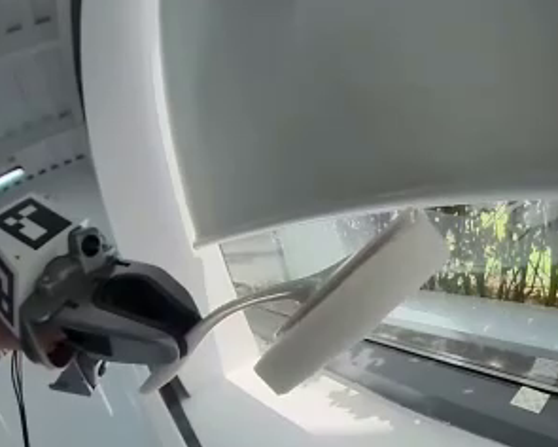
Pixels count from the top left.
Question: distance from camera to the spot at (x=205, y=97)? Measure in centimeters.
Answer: 48.2 cm.

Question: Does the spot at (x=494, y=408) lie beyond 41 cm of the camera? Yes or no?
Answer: No.

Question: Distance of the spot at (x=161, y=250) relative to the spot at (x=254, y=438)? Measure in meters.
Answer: 0.453 m.

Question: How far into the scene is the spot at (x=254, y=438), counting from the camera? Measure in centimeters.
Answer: 42.5 cm.

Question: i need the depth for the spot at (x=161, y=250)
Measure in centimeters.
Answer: 70.2 cm.

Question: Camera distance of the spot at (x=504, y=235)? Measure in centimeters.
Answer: 33.0 cm.

